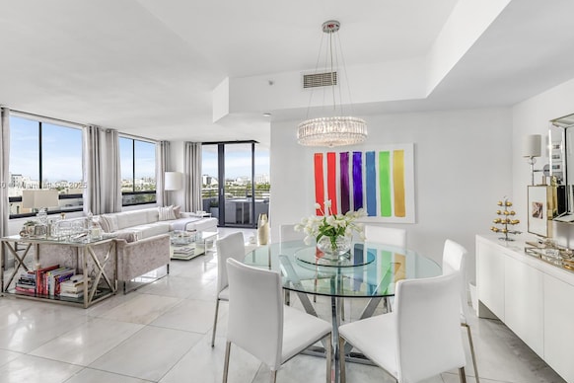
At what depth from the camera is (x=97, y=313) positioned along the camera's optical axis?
3.02 m

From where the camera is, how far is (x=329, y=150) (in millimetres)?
3926

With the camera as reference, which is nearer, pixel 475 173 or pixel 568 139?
pixel 568 139

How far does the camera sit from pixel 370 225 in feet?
12.2

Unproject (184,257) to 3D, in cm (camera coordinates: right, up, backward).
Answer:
(-177, -113, -511)

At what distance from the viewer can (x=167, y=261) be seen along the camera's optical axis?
4229 millimetres

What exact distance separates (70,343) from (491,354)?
338 centimetres

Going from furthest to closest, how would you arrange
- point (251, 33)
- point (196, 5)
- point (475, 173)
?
point (475, 173), point (251, 33), point (196, 5)

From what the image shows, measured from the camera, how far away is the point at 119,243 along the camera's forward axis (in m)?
3.54

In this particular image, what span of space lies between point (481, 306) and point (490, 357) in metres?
0.76

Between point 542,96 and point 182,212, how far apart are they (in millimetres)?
7463

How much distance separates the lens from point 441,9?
7.23 ft

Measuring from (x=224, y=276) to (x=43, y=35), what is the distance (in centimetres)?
254

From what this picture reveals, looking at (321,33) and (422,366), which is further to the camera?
(321,33)

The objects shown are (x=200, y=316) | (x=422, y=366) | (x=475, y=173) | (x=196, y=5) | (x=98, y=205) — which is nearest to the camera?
(x=422, y=366)

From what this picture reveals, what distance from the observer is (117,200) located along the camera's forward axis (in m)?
6.63

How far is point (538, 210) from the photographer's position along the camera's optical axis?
2.69 metres

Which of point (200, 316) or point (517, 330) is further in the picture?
point (200, 316)

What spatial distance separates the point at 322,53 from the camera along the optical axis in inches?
115

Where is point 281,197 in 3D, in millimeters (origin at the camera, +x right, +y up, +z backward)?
(-79, -85, -4053)

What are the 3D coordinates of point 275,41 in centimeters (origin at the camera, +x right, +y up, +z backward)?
(-11, 136, -268)

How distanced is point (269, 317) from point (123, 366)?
137 centimetres

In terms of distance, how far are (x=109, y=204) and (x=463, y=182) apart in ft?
21.7
